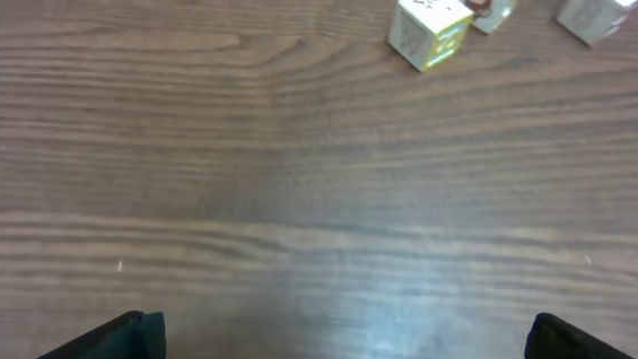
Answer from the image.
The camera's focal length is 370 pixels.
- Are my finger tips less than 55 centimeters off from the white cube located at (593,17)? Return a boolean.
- true
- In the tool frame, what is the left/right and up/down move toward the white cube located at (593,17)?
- right: 16.3 centimeters; up: 7.7 centimeters
